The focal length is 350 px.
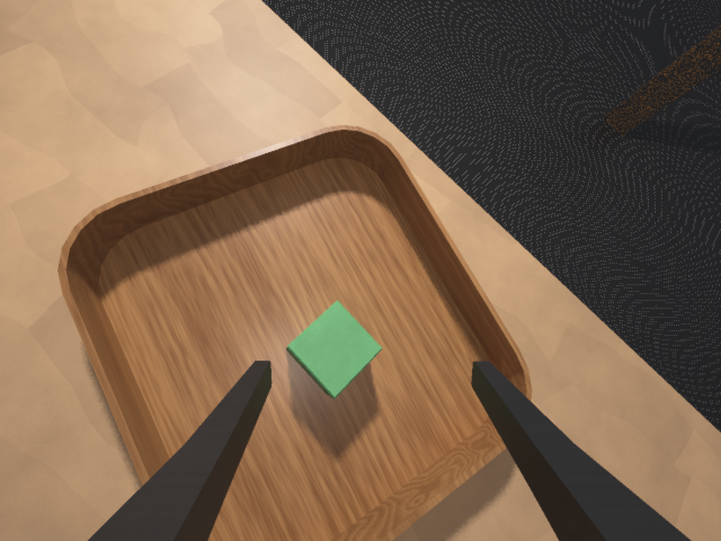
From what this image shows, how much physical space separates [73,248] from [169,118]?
14.0 cm

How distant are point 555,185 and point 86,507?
72.08 inches

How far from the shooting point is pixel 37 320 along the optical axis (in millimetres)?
237

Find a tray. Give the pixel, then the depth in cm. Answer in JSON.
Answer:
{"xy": [255, 286], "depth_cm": 27.1}

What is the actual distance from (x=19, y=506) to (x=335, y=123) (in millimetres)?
354

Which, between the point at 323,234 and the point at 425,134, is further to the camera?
the point at 425,134

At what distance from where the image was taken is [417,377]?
27.8 centimetres

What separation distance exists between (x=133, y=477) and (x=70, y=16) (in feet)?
1.233

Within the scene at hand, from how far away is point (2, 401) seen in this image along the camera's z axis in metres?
0.222

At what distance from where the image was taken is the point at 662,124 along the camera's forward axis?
6.165 feet

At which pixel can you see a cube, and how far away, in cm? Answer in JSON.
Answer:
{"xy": [334, 349], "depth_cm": 22.6}

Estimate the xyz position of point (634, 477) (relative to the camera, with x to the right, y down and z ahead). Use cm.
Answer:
(23.3, 17.6, 29.7)

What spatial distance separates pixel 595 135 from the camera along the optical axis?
1.747 metres

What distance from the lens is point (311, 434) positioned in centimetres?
25.1

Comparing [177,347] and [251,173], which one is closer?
[177,347]

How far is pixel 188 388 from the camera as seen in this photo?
243 mm

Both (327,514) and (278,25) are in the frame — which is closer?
(327,514)

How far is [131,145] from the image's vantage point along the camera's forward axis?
11.15 inches

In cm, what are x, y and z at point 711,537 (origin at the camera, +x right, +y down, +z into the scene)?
(29.8, 22.6, 29.7)
